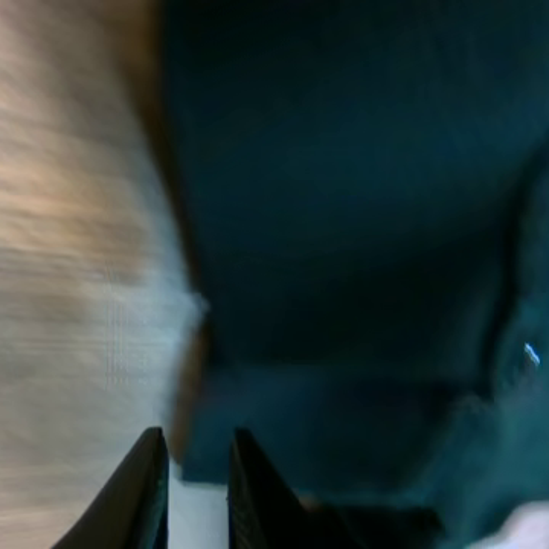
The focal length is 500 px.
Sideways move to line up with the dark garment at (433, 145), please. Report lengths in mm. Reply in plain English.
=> Centering the tool tip on the dark garment at (433, 145) calls for a sideways translation of 47 millimetres to the right.
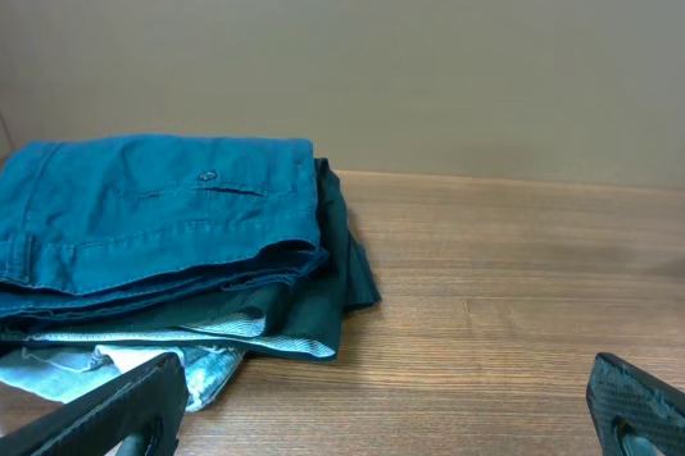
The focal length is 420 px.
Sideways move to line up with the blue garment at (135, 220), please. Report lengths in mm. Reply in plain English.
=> Centering the tool tip on the blue garment at (135, 220) calls for a sideways translation of 183 millimetres to the left.
